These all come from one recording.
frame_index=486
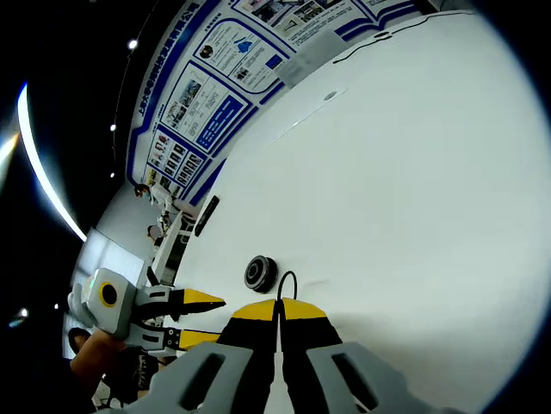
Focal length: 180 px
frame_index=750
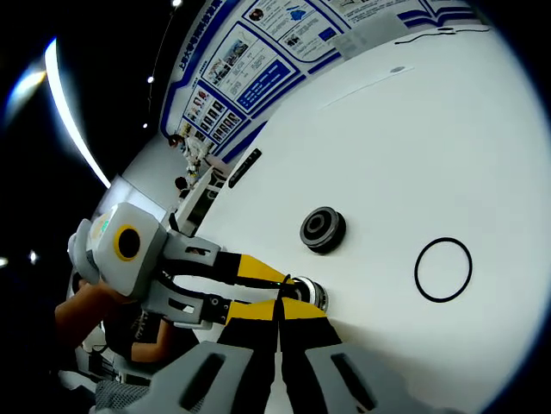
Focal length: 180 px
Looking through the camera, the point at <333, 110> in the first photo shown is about 0.316 metres away.
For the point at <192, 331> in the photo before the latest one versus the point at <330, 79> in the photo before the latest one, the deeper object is the point at <330, 79> in the photo before the latest one.
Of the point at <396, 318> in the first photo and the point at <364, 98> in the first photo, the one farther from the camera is the point at <364, 98> in the first photo.
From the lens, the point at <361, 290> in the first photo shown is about 0.119 metres away.
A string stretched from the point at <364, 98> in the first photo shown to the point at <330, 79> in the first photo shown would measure 0.291 metres.
